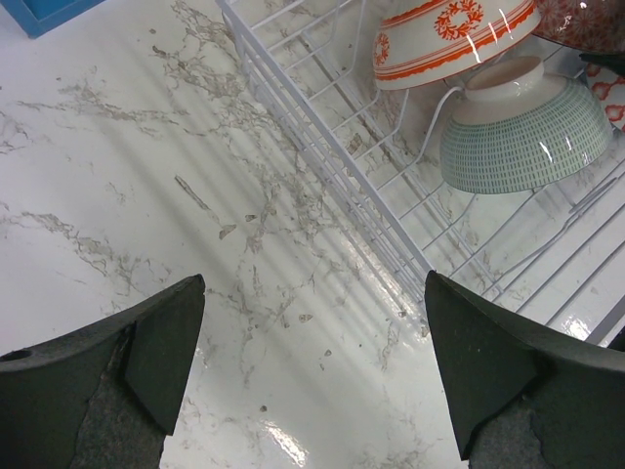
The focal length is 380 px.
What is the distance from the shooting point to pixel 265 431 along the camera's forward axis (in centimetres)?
28.8

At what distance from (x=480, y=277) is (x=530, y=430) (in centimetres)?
28.4

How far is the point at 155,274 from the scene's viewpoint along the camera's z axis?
0.283 metres

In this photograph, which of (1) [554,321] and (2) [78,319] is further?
(1) [554,321]

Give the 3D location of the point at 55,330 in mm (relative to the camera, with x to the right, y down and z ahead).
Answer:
(-185, 66, 266)

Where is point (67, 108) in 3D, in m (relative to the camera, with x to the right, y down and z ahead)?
(-0.187, -0.095, 0.283)

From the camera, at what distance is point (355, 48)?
1.101 ft

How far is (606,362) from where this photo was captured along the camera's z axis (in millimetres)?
64

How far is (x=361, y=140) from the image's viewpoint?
33.0cm

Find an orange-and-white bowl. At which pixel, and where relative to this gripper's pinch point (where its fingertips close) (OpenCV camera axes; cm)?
[439,40], offset (7.5, -13.6, 7.8)

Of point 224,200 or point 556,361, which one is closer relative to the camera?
point 556,361

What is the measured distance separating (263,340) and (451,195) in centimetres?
20.5

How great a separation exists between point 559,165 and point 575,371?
20.8 cm

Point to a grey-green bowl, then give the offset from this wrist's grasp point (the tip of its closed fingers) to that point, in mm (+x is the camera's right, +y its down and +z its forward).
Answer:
[522,132], offset (126, -82, 82)

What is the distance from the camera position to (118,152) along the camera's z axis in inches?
11.31

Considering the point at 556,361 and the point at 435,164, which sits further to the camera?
the point at 435,164

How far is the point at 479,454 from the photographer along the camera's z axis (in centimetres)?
10.0

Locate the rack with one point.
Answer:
(322, 147)

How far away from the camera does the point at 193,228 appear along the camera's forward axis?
0.293 metres

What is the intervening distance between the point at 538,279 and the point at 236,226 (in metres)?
0.277
